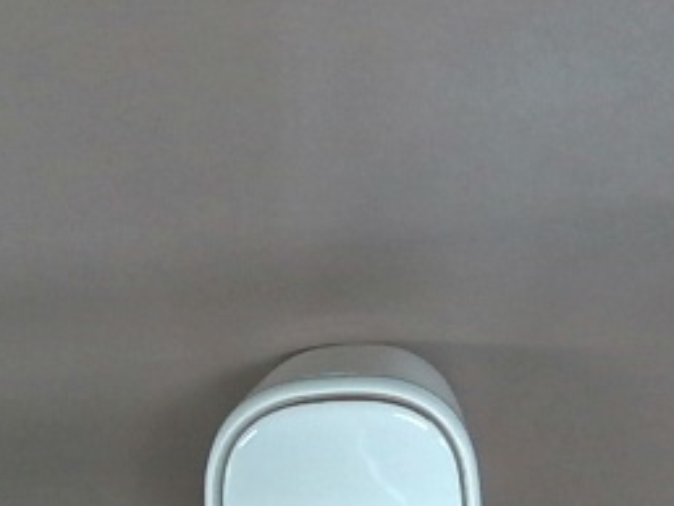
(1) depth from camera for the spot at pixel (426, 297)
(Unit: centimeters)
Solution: 61.6
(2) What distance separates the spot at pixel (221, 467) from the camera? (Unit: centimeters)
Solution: 50.0
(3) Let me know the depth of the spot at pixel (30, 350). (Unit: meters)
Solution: 0.641
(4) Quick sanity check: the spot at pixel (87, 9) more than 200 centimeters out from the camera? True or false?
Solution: False
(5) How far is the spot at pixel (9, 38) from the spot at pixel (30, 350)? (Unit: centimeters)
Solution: 18.8
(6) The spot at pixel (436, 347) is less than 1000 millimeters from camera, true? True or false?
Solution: True
